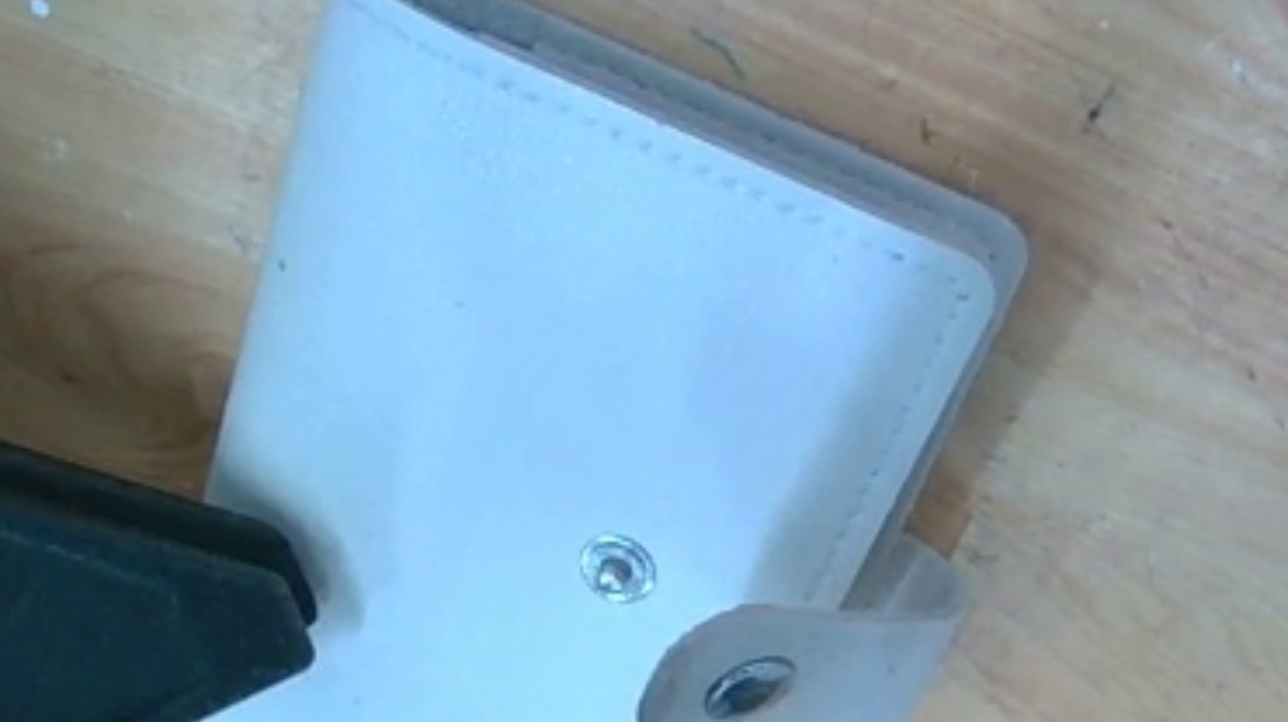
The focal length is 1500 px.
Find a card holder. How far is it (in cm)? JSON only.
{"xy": [616, 341], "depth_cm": 15.8}
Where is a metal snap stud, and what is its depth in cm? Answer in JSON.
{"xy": [748, 682], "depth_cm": 15.3}
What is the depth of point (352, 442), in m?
0.171
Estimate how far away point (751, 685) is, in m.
0.153
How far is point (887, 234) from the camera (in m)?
0.150
